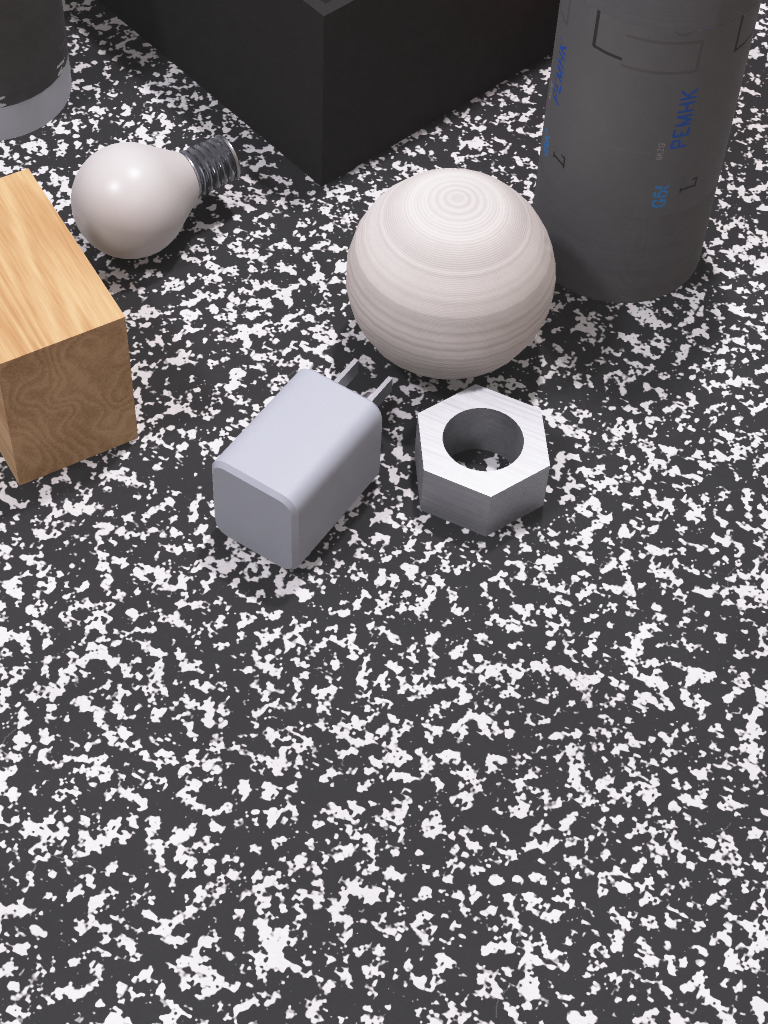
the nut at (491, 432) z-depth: 60.0 cm.
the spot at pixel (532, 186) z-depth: 68.1 cm.
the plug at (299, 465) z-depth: 55.6 cm.
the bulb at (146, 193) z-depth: 62.4 cm.
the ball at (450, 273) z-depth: 57.4 cm.
